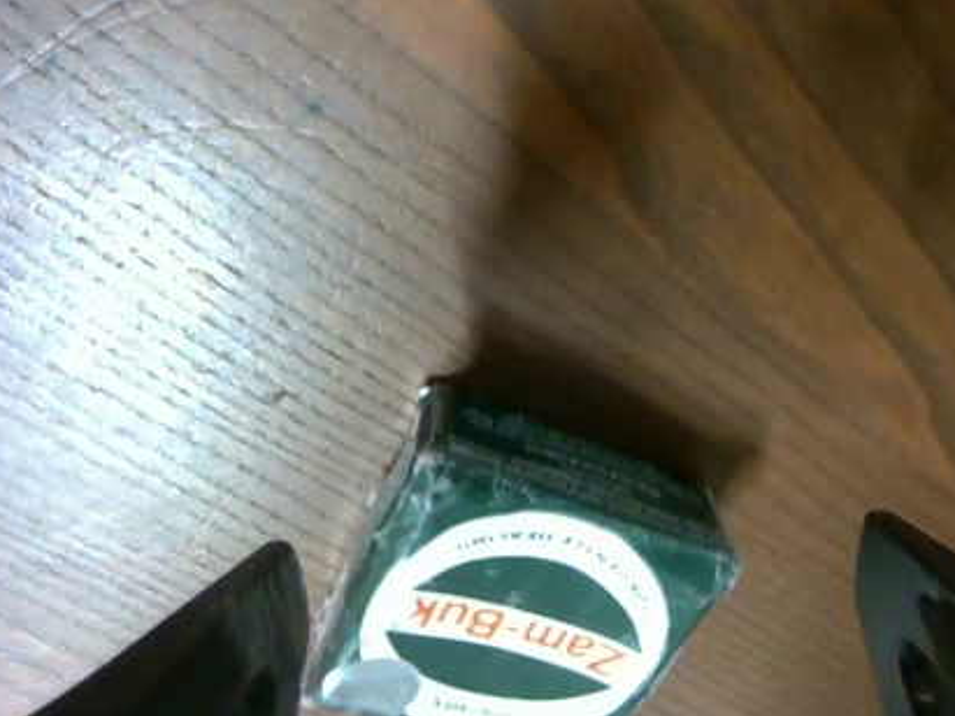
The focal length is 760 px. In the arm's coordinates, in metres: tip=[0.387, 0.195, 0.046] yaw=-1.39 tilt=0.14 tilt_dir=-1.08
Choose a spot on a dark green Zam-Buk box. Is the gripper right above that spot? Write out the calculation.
Dark green Zam-Buk box: pixel (544, 568)
Going straight down, the gripper lands at: (534, 458)
Offset right in the picture ≈ 0.001 m
Offset up in the picture ≈ -0.018 m
Picture right, in the arm's axes = (cos(yaw), sin(yaw)) = (cos(-1.39), sin(-1.39)) = (0.180, -0.984)
Picture up, in the arm's axes = (-sin(yaw), cos(yaw)) = (0.984, 0.180)
Move = offset right × picture right + offset up × picture up = 0.001 × (0.180, -0.984) + (-0.018) × (0.984, 0.180) = (-0.018, -0.004) m
Goal = tip + move = (0.387, 0.195) + (-0.018, -0.004) = (0.369, 0.191) m
Distance to move = √((-0.018)² + (-0.004)²) = 0.018 m
Lined up (within 0.02 m)? 0.018 < 0.02, so yes
